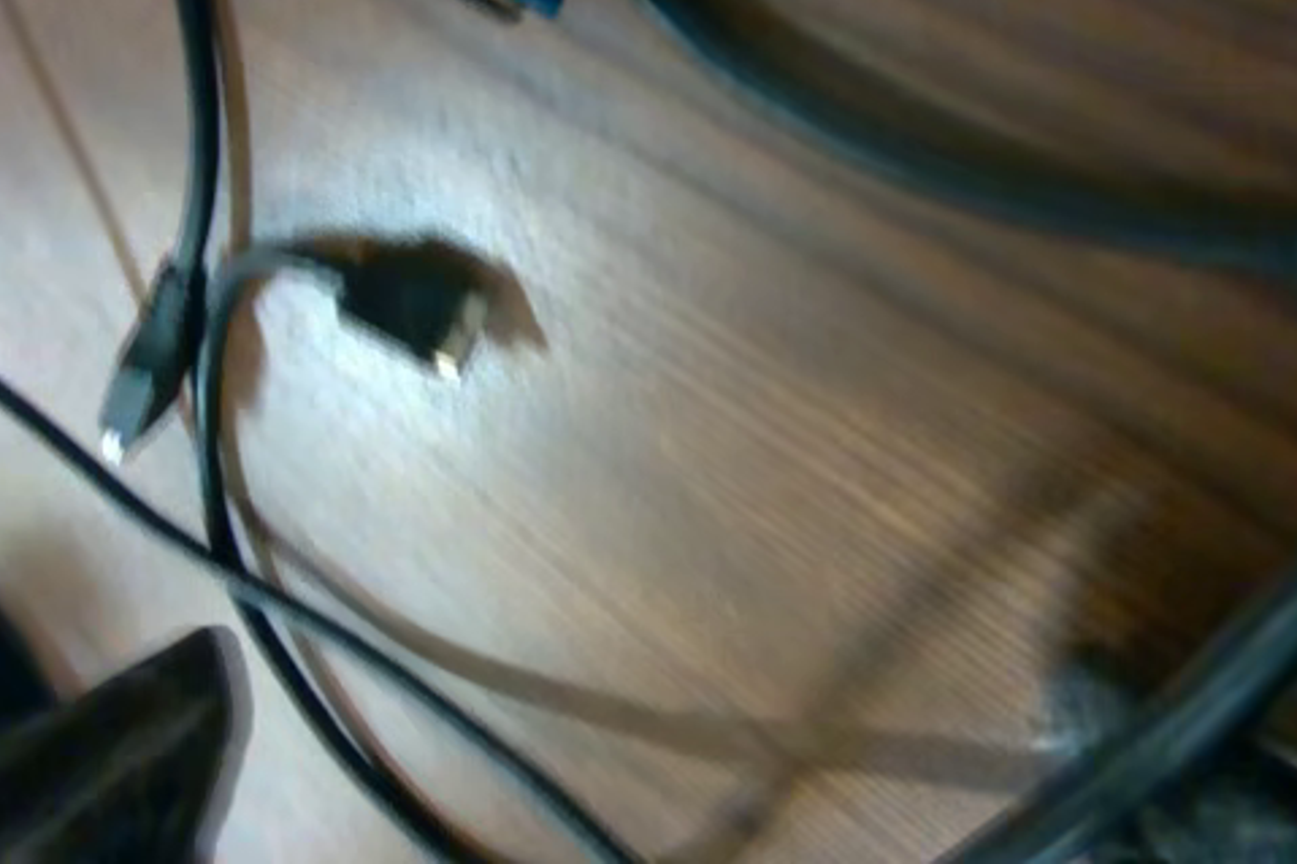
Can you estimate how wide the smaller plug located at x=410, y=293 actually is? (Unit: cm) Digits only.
2
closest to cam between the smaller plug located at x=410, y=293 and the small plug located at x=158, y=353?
smaller plug
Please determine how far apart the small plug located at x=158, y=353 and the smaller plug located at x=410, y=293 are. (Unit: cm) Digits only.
9
